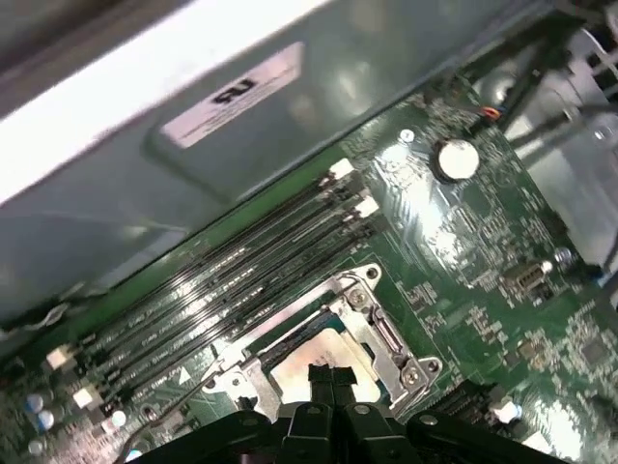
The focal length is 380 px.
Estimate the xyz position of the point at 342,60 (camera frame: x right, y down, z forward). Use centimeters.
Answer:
(0.8, -4.3, 9.4)

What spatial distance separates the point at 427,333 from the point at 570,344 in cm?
7.7

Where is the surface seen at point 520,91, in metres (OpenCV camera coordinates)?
(0.114, -0.078, 0.203)

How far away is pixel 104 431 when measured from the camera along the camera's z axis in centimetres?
18.1

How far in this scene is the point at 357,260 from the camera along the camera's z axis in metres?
0.189

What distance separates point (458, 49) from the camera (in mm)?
169

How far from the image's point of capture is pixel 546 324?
0.641ft

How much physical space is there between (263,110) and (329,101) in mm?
37

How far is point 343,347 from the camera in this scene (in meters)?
0.180

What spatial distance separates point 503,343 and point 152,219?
6.95 inches

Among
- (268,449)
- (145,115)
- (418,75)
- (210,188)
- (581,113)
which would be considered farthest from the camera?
(581,113)

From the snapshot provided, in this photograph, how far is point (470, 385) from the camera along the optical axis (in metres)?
0.189

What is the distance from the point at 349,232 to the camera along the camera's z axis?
186mm

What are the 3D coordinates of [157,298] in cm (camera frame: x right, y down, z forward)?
(-7.2, 2.9, 18.2)

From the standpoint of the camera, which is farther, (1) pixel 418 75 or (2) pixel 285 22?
(1) pixel 418 75

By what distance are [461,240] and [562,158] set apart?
0.267ft

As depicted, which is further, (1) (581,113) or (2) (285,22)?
(1) (581,113)

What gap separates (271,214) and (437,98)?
0.336 feet

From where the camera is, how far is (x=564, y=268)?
19.6 centimetres

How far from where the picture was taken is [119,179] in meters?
0.079

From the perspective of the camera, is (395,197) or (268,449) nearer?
(268,449)

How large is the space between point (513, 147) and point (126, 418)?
244 mm

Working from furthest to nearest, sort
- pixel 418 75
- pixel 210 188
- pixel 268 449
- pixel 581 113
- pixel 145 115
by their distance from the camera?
pixel 581 113, pixel 418 75, pixel 210 188, pixel 268 449, pixel 145 115
